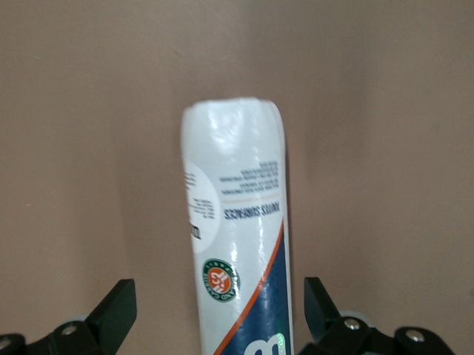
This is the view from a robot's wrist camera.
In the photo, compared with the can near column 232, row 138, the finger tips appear lower.
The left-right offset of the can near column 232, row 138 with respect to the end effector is 0.7 cm to the right.
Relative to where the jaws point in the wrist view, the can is 8.3 cm up.
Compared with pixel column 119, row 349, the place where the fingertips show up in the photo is higher.
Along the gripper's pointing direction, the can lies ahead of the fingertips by 3.4 cm.
